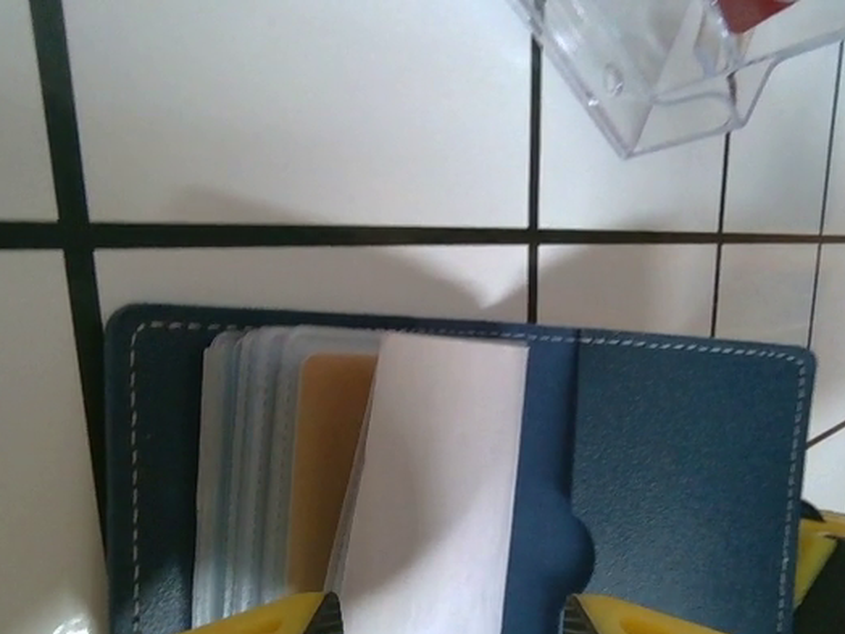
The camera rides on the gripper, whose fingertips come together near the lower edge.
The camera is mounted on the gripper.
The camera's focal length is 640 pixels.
how far away is the holder seen at <673, 484> from the camera in this shot
I need it in mm.
140
What's the approach distance from the fingertips to the white sheet seen at <439, 484> in mm?
22
how far left right up down to get on the white sheet seen at <439, 484>
I need it in mm. Positive means left and down.
+2, -9
Please report the distance between the lens and the tan card seen at <326, 468>. I need it in mm.
99
